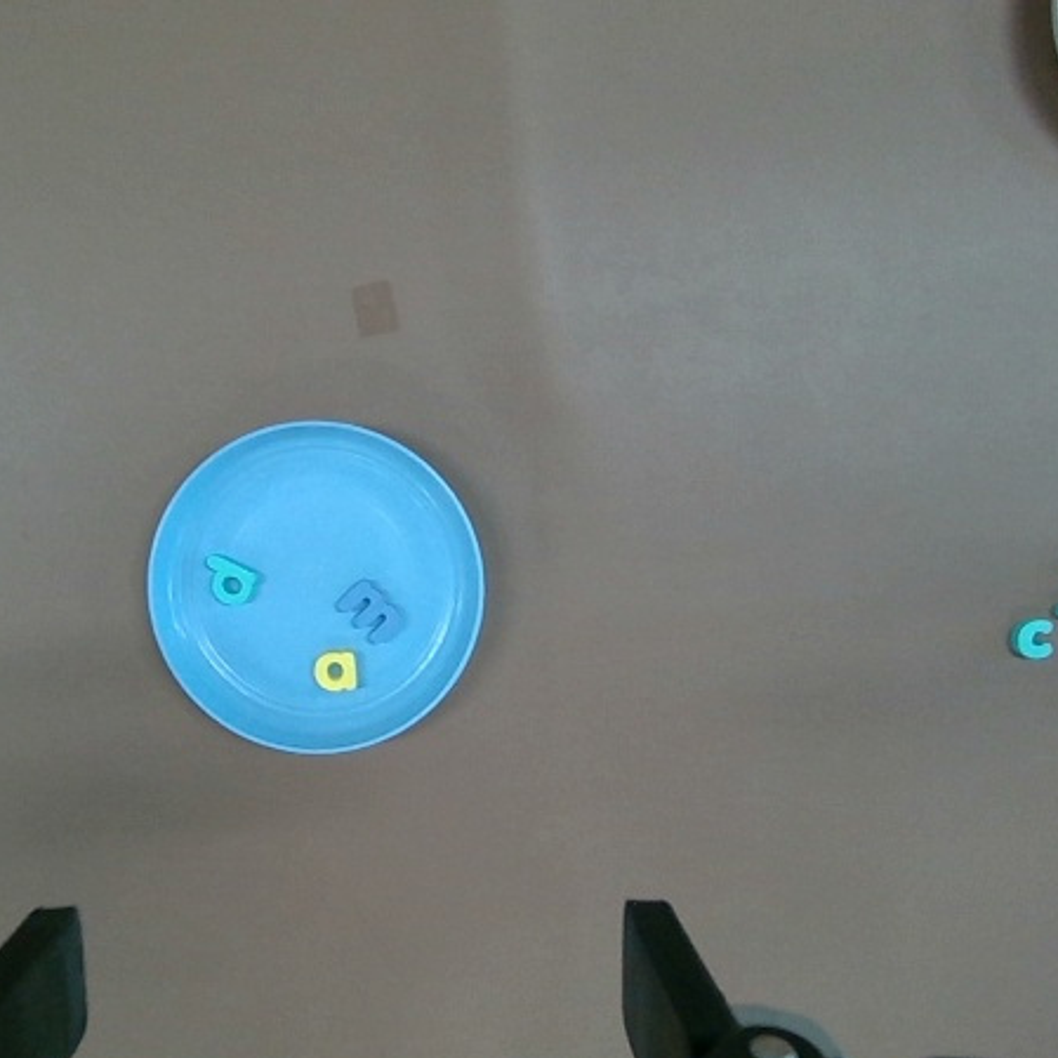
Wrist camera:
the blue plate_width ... 198 millimetres
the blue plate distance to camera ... 559 millimetres
